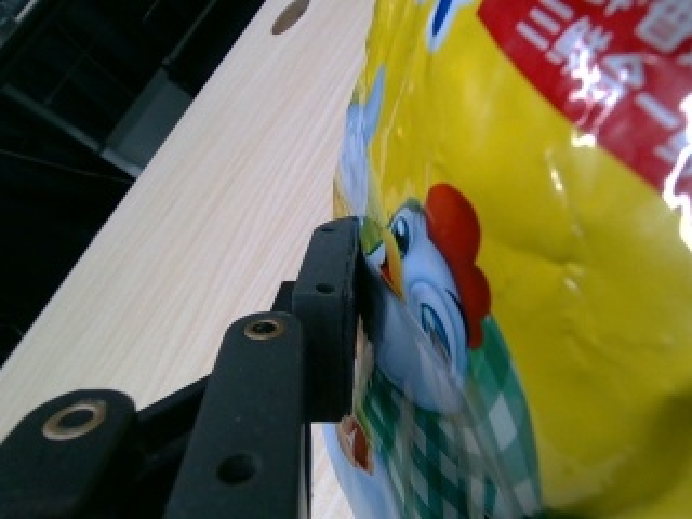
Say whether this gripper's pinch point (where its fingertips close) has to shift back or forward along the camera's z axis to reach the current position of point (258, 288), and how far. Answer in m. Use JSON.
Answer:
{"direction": "forward", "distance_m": 0.174}

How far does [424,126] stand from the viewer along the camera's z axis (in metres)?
0.070

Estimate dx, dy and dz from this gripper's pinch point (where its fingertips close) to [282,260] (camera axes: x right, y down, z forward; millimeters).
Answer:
(-57, -1, 172)

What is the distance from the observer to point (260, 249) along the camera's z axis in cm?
30.2

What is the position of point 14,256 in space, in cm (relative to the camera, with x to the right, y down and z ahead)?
(-118.1, -1.1, 178.2)

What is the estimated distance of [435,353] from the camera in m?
0.073

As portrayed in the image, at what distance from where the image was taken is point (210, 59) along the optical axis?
1319mm

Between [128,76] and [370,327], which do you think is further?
[128,76]

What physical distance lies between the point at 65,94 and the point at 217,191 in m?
1.813

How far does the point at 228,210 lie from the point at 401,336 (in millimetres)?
287

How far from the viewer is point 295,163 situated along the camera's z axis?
326mm

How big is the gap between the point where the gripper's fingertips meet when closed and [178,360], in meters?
0.234

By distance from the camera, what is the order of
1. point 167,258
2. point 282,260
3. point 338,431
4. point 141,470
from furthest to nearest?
point 167,258, point 282,260, point 338,431, point 141,470

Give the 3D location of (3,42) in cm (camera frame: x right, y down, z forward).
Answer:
(-79.4, -50.6, 116.5)

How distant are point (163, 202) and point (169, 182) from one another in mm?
23

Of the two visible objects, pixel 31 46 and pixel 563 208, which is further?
pixel 31 46

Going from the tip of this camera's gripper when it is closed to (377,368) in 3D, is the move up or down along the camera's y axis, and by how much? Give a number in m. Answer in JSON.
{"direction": "down", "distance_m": 0.020}

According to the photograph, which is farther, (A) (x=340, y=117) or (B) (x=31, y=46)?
(B) (x=31, y=46)

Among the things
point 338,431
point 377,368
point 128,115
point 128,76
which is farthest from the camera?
point 128,76

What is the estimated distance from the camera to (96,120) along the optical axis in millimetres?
1881

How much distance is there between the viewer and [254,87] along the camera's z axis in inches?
17.12

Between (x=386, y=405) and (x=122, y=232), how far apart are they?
42.6 centimetres

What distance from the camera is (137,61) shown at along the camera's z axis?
193.2 cm

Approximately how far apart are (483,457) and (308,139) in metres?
0.293

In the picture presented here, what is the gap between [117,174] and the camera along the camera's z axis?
185.0cm

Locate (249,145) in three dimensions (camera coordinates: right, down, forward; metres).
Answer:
(-0.076, -0.090, 0.381)

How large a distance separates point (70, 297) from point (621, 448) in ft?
1.644
